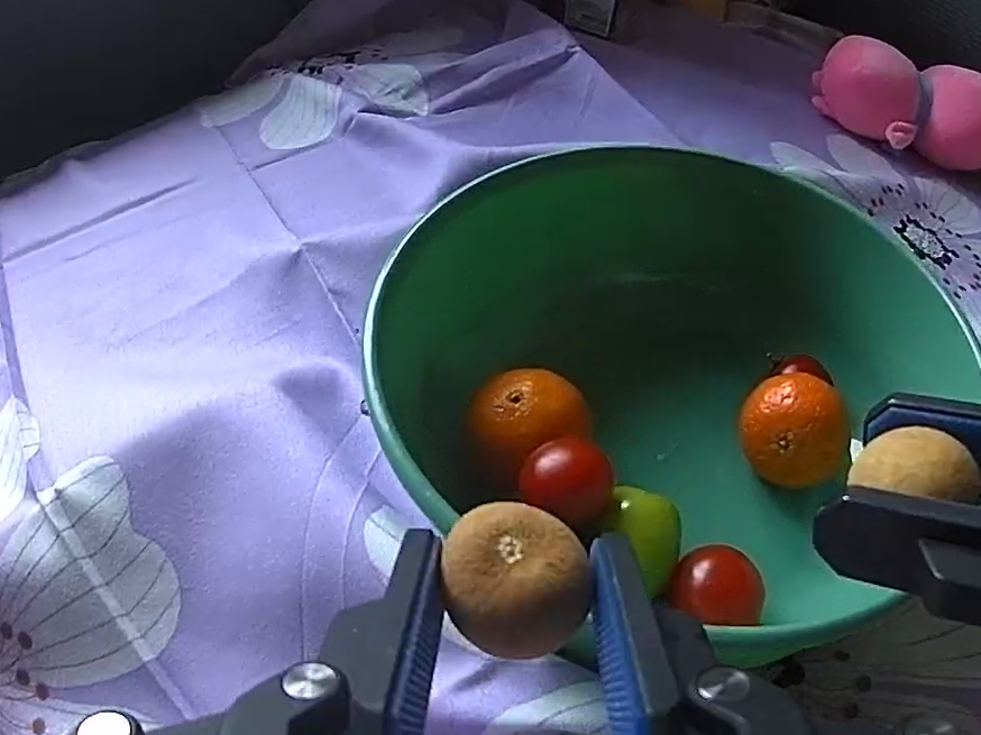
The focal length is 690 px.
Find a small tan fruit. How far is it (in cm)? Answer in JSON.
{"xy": [513, 566], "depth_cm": 10.6}
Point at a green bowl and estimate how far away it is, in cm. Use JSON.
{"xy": [657, 276], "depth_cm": 29.9}
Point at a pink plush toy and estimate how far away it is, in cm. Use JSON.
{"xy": [950, 115], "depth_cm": 44.6}
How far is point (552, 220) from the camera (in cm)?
27.7
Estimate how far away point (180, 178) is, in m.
0.380
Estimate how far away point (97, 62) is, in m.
0.417
